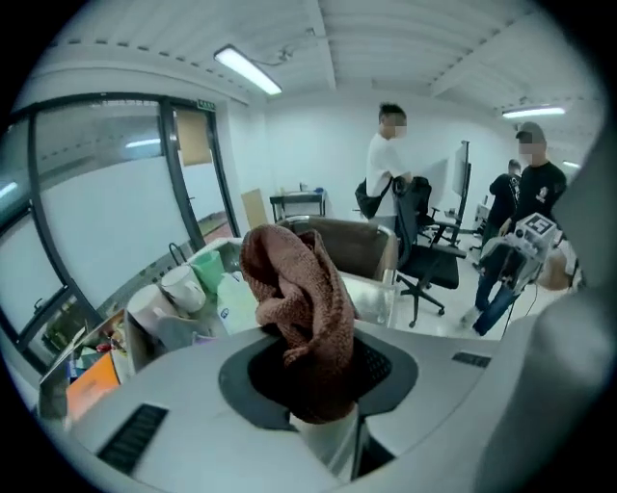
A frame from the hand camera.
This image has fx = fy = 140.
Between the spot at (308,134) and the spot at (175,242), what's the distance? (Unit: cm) 292.2 cm.
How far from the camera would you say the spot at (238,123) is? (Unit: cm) 204.1 cm.
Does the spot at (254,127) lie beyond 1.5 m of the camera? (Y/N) Y.
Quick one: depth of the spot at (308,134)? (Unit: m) 2.401 m.
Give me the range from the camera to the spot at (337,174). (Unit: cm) 270.1 cm.
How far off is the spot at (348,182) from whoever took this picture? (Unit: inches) 107.7 in.
